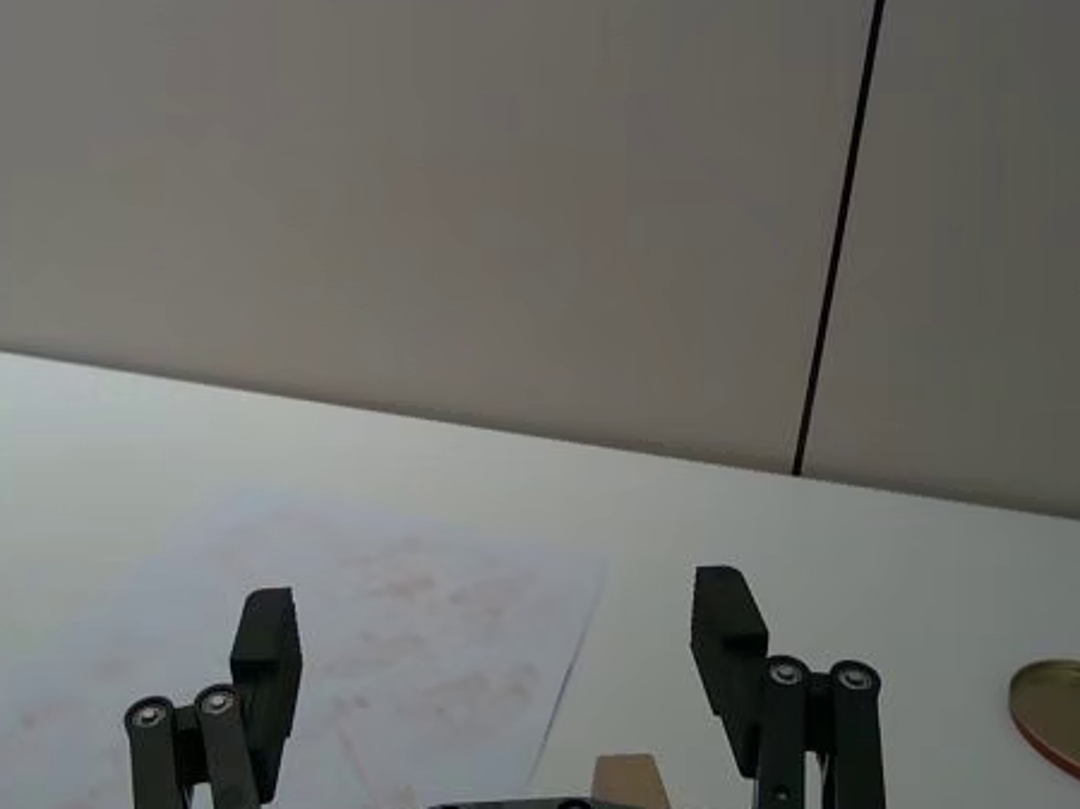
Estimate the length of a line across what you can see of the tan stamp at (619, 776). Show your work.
True span ≈ 2.1 cm
Endpoints: (593, 772), (661, 784)
Apparent span = √((661 - 593)² + (784 - 772)²) = 69 px
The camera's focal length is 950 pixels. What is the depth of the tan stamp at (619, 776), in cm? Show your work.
Depth = focal length × true span / apparent span = 950 × 2.1 / 69 = 28.9 cm
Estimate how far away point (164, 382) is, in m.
0.603
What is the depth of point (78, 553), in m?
0.447
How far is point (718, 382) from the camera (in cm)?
52.5
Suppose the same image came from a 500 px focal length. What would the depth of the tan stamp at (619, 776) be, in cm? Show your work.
Depth = focal length × true span / apparent span = 500 × 2.1 / 69 = 15.2 cm
